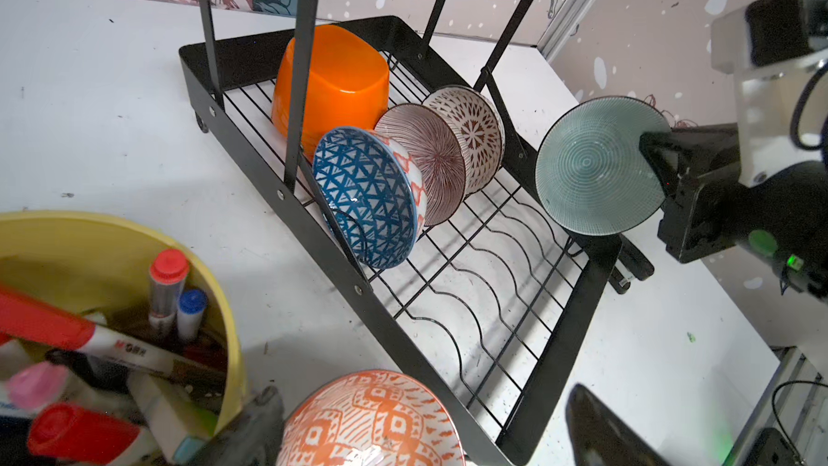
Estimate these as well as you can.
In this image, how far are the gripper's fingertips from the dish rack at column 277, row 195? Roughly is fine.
~220 mm.

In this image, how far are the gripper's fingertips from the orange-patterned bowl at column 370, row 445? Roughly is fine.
~153 mm.

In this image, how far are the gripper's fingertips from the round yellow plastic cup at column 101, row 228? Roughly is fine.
~124 mm.

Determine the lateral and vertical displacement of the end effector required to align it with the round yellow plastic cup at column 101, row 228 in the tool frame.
Left: 113 mm, then up: 36 mm.

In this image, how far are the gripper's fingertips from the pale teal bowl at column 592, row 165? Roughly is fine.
~261 mm.

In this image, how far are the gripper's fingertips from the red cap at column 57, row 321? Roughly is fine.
~122 mm.

